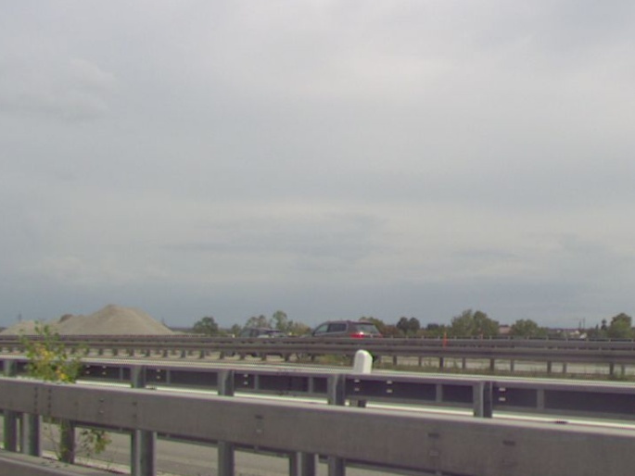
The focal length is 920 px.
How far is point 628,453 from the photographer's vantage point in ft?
31.6

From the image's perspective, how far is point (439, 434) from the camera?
11.6 meters

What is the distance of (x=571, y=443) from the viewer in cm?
1042

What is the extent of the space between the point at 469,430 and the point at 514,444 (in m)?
1.72

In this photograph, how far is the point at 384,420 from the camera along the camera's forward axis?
13.6 metres

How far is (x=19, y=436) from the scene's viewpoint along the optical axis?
41.5ft

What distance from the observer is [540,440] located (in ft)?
35.9

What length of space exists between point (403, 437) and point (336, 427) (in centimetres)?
150

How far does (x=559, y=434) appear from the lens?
11.4 metres

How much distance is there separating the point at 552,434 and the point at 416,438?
1745mm

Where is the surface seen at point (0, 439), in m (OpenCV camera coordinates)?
(-4.00, 2.54, 12.47)

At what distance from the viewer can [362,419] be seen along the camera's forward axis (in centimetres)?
1358

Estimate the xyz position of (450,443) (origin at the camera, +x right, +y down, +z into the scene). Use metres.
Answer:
(1.62, 2.40, 10.90)

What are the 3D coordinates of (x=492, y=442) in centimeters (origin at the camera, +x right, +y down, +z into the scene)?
(211, 238, 1078)

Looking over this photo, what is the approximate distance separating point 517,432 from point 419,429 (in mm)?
1427

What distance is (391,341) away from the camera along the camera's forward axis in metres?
28.7
